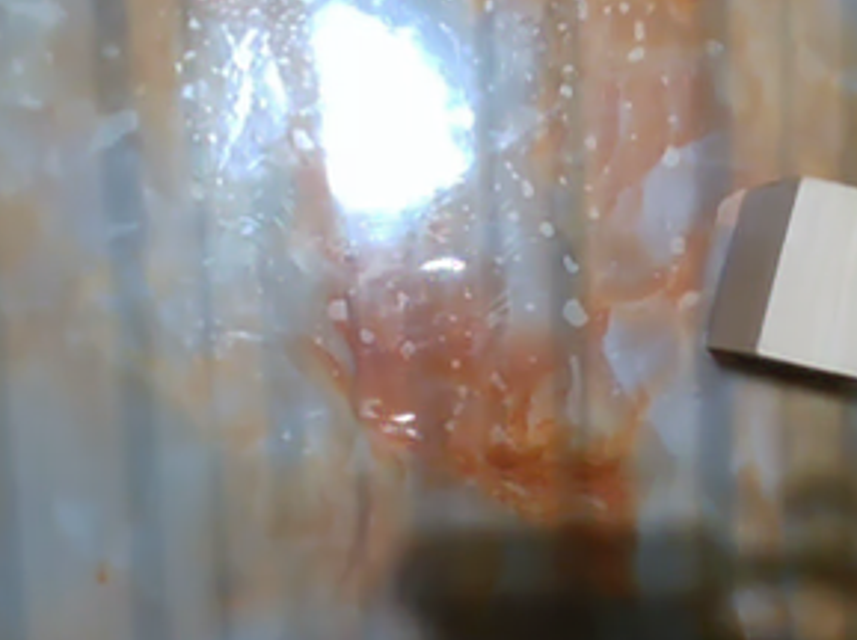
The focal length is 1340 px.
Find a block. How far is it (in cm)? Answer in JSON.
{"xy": [837, 253], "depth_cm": 37.0}
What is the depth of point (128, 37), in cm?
40.7
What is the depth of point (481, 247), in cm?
41.6
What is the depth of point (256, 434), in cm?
42.1
